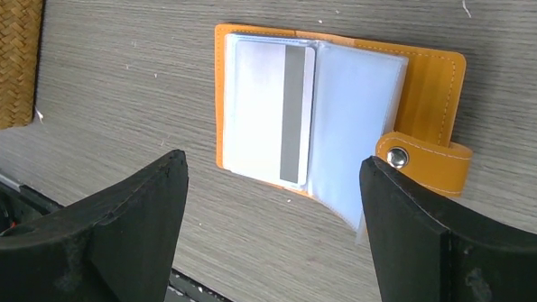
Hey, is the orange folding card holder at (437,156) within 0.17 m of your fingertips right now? Yes
